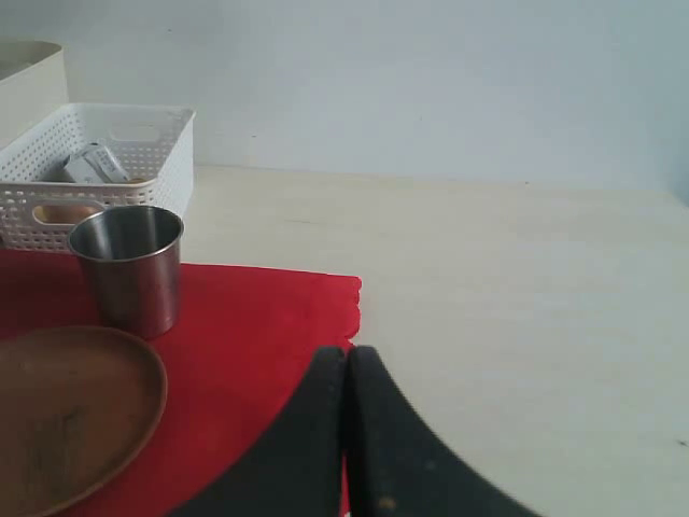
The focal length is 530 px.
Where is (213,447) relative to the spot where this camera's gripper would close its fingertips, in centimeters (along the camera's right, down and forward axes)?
(-7.8, 9.1, 19.6)

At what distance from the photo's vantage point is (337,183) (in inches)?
26.19

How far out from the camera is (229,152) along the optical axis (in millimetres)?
689

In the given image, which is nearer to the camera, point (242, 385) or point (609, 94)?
point (242, 385)

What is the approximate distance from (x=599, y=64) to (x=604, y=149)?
0.356 ft

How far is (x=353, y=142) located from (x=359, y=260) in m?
0.21

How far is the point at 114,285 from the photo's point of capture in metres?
0.36

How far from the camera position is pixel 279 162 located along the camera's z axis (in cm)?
69.3

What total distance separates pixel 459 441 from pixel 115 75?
1.847 feet

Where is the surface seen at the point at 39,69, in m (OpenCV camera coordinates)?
(-0.306, -0.169, 0.540)

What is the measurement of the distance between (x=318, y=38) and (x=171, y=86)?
189 mm

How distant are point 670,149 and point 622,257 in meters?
0.20

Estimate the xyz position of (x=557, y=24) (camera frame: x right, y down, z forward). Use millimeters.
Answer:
(232, -231, 582)

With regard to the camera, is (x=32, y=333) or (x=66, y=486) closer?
(x=66, y=486)

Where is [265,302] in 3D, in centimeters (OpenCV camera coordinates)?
(-6.3, 5.3, 43.0)

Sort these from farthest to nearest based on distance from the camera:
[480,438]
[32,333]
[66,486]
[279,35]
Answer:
[279,35] > [32,333] > [480,438] > [66,486]

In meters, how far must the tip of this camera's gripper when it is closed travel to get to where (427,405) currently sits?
0.27

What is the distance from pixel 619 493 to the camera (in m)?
0.32

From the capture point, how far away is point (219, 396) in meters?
0.35

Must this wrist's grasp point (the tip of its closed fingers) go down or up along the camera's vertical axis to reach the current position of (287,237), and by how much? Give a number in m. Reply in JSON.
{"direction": "up", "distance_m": 0.033}

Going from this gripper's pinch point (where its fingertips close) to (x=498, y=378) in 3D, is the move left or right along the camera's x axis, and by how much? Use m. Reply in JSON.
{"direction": "right", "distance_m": 0.113}

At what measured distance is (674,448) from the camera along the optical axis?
34.8 cm

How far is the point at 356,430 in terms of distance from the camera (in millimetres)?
89

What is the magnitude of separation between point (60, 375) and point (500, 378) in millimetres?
305

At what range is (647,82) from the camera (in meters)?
0.61

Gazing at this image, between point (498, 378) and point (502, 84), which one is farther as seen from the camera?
point (502, 84)

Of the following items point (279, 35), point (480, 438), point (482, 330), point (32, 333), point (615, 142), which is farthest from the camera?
point (615, 142)
